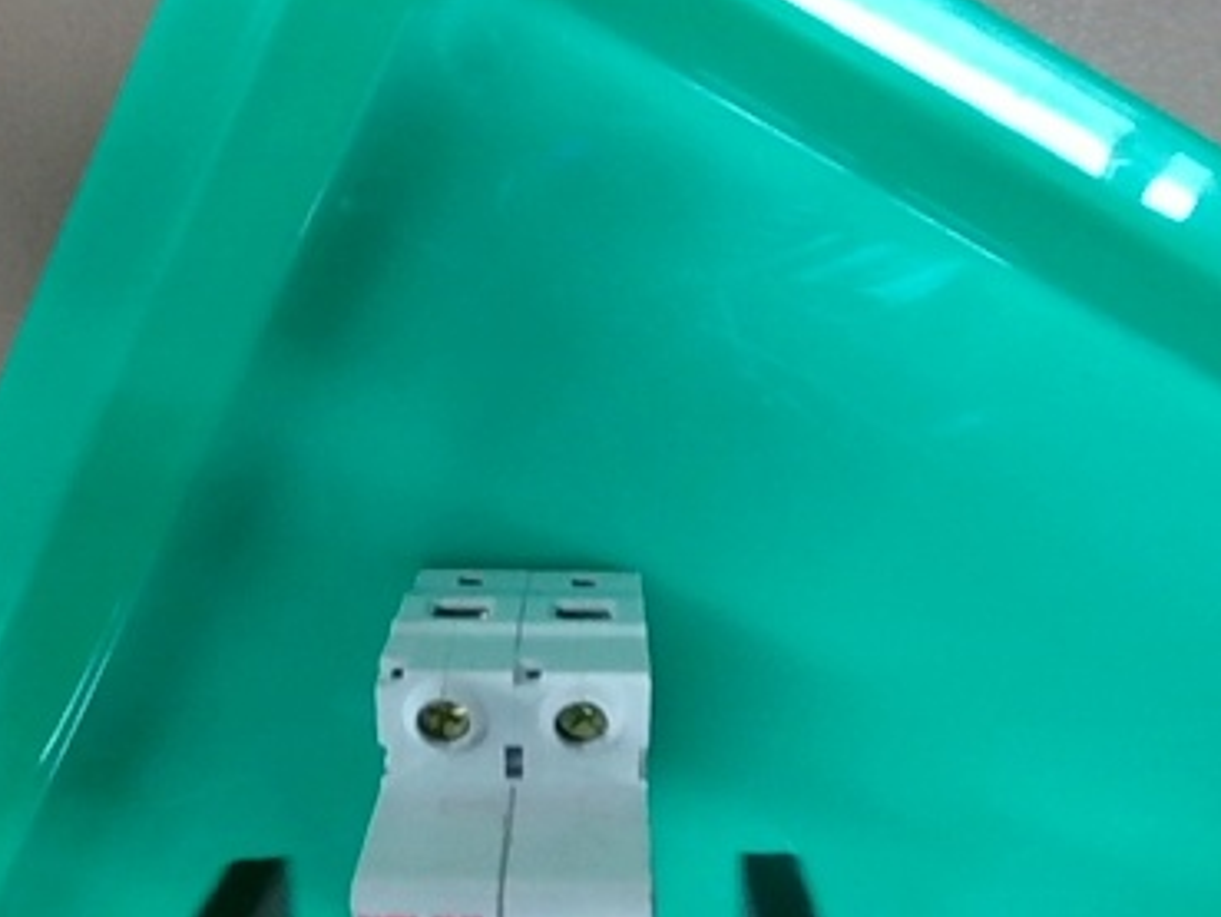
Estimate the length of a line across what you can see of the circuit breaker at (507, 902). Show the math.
True size ≈ 3.2 cm
Endpoints: (355, 902), (650, 902)
Size in pixels = 650 - 355 = 295 px
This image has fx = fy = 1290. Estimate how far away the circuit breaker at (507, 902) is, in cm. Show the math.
Depth = focal length · true size / size in pixels = 1290 · 3.2 / 295 = 14.0 cm
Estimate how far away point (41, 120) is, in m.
0.186
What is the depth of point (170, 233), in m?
0.169
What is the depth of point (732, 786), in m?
0.212
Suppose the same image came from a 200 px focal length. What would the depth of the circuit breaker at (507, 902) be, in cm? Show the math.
Depth = focal length · true size / size in pixels = 200 · 3.2 / 295 = 2.2 cm
